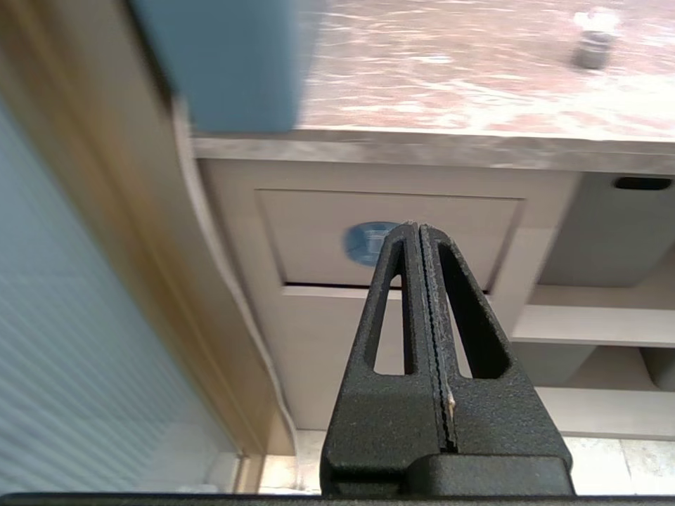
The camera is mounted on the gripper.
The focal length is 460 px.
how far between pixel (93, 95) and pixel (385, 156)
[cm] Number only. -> 23.9
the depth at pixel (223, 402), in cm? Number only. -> 74.9
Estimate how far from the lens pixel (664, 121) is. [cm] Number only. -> 36.5
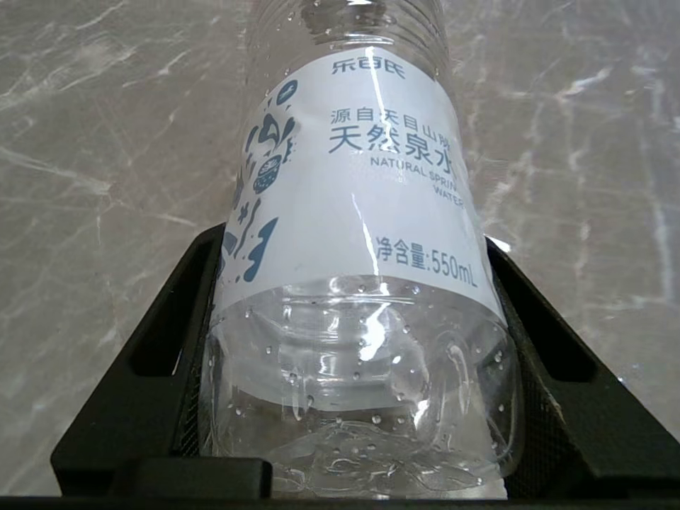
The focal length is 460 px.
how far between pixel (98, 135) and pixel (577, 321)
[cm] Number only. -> 22.8
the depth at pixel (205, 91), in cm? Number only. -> 24.5
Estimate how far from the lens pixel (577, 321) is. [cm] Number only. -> 17.5
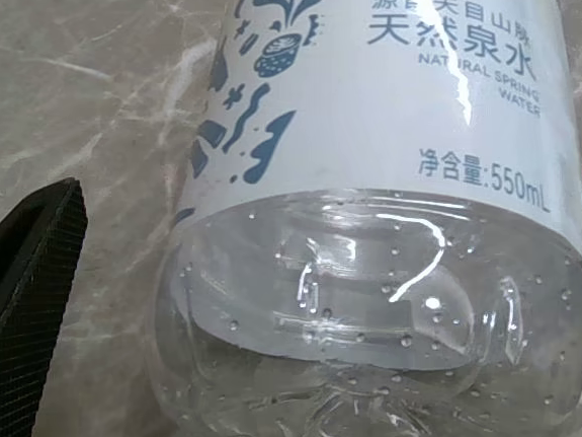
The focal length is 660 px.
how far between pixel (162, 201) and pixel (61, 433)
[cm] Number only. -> 5.4
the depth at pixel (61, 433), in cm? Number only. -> 12.0
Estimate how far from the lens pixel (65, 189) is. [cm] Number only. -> 10.7
